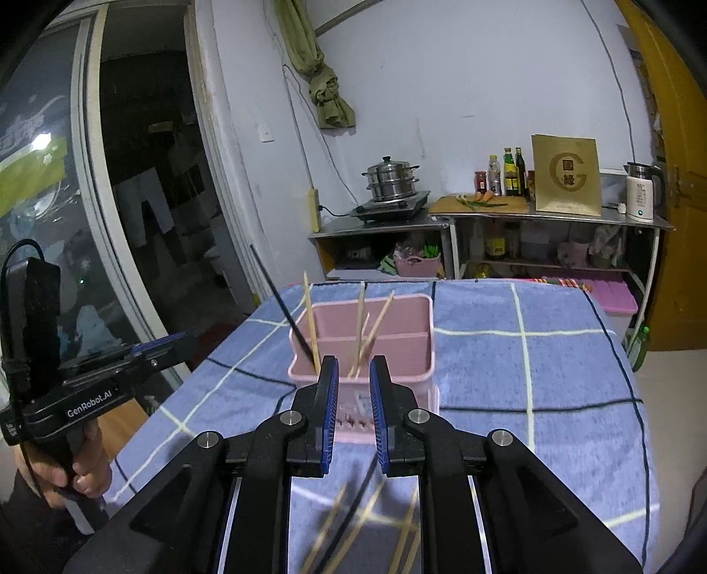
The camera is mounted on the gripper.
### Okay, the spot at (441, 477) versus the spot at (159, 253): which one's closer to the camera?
The spot at (441, 477).

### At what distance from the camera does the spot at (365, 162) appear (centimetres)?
156 centimetres.

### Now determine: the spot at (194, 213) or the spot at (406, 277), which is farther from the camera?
The spot at (194, 213).

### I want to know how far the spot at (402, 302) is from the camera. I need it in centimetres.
30 centimetres.

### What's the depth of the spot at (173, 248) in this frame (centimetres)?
286 centimetres.

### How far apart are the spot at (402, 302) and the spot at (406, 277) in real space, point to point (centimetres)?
103 centimetres.

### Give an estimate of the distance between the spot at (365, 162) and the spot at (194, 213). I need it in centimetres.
236 centimetres.

